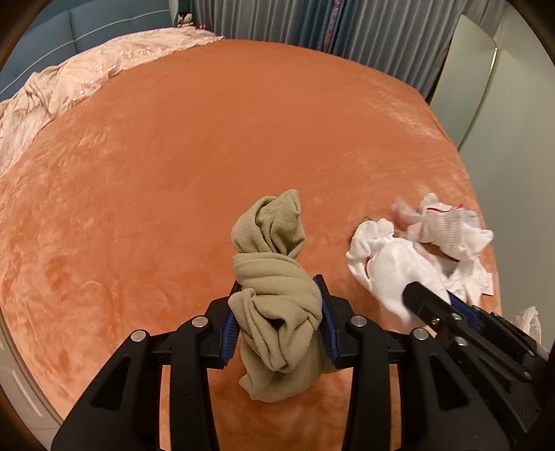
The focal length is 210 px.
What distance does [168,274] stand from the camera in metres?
0.20

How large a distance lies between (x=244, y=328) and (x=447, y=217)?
281 mm

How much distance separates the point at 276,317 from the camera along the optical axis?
76mm

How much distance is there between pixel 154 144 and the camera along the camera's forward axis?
31.1cm

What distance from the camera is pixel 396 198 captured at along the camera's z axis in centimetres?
30.6

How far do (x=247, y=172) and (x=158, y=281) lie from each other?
18.3 cm

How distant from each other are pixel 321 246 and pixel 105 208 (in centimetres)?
29.6

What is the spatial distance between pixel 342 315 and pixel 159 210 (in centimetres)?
24.2

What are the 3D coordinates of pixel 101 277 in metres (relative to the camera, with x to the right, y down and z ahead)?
(-0.200, 0.059, 0.176)

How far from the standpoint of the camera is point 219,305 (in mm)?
87

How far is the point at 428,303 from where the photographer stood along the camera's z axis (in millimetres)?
100

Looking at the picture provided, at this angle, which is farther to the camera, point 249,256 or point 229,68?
point 229,68

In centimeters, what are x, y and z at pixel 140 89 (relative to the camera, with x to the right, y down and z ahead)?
(-44.0, -43.5, 47.5)

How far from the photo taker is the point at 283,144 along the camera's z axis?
0.34 m

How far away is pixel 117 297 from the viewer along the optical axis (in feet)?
0.55

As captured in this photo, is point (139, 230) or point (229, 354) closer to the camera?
point (229, 354)

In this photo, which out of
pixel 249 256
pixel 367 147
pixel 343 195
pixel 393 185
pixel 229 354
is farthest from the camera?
pixel 367 147

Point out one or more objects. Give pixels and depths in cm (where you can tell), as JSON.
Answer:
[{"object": "orange bedspread", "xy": [207, 156], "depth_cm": 30.3}, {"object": "pink quilt", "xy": [69, 83]}, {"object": "knotted tan sock", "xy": [273, 277], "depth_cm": 8.7}, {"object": "white plastic bag", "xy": [527, 318]}]
